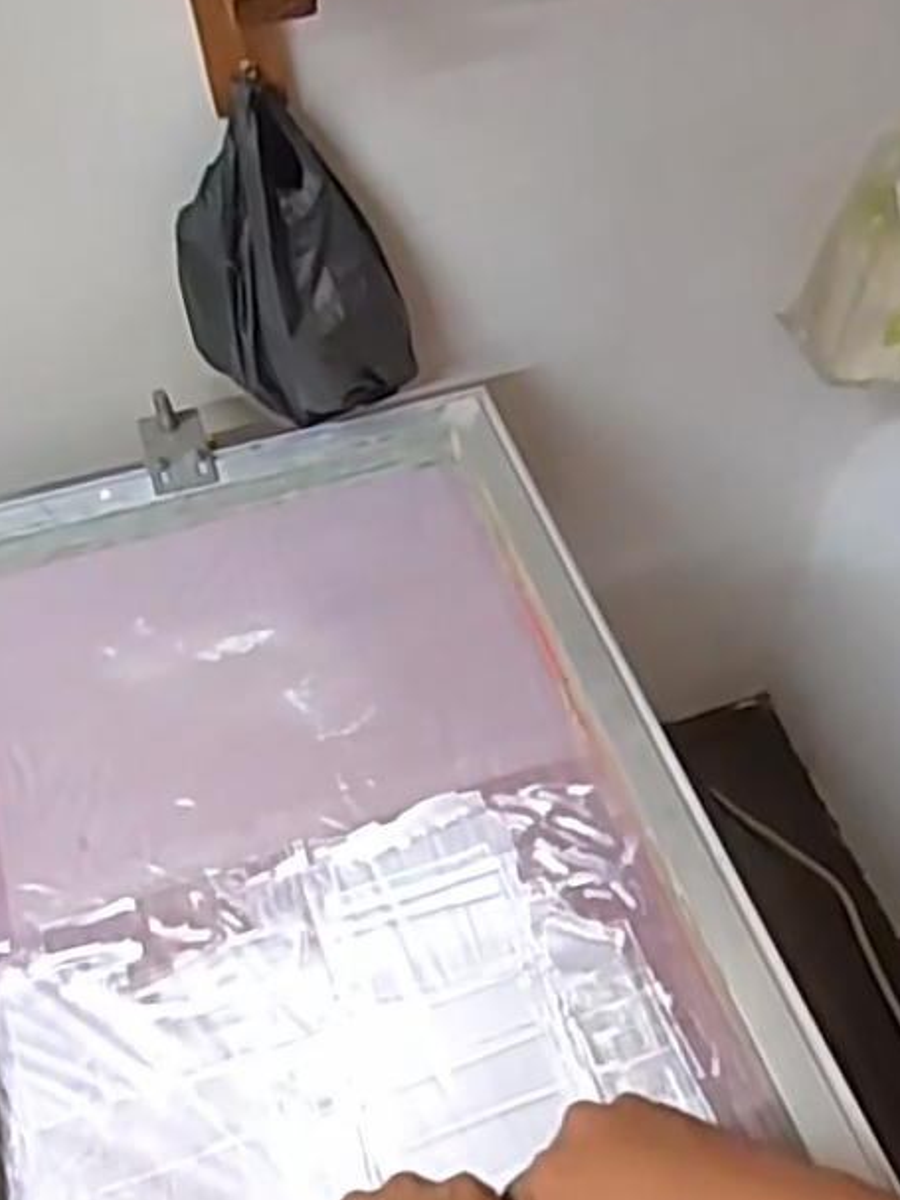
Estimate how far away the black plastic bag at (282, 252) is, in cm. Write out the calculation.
Edge pixels: (236, 82), (377, 404)
True span ≈ 24.4 cm
Span in the image = √((377 - 236)² + (404 - 82)²) = 352 px
Focal length ≈ 1220 px
Distance from the camera = focal length · true span / span in the image = 1220 · 24.4 / 352 = 84.6 cm
